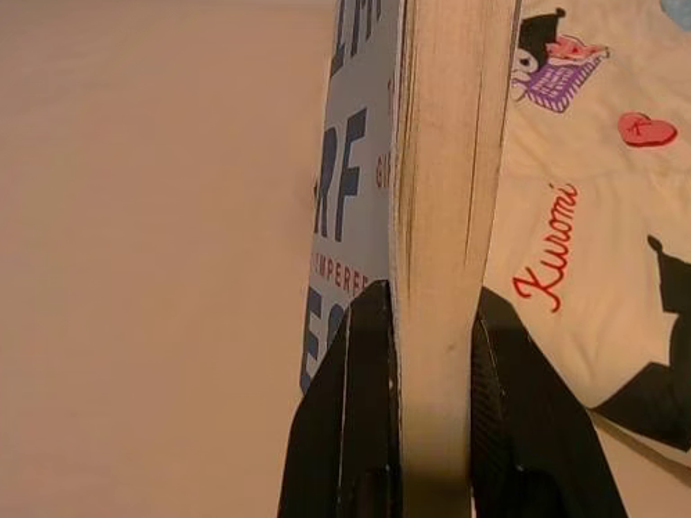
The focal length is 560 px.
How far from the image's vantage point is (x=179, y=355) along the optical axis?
512 mm

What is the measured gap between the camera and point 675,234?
53.7cm

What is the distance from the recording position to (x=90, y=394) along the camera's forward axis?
0.485m

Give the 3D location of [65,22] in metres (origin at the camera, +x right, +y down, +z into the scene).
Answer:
(-0.444, -0.376, 0.913)

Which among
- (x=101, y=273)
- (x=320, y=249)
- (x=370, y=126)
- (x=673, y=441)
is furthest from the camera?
(x=101, y=273)

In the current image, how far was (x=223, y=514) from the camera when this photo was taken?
432 millimetres

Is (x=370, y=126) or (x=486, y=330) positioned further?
(x=370, y=126)

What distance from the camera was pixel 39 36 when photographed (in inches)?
34.97

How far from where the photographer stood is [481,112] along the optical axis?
0.081 metres

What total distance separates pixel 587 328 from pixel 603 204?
153 mm

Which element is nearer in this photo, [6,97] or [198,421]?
[198,421]

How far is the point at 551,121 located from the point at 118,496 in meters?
0.636

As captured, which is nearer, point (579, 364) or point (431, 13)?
point (431, 13)

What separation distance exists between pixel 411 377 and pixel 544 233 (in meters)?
0.487

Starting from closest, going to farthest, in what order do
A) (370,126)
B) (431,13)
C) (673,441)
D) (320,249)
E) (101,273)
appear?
1. (431,13)
2. (370,126)
3. (320,249)
4. (673,441)
5. (101,273)

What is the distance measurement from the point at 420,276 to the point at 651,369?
0.445m

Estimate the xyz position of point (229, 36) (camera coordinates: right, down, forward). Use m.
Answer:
(-0.182, -0.350, 0.891)

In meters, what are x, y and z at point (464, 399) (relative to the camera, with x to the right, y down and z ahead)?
(0.017, 0.019, 0.080)

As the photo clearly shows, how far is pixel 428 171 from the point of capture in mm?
81

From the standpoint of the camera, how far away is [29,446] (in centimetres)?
45.5

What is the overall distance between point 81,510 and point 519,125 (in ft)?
2.028

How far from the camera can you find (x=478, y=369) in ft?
0.263
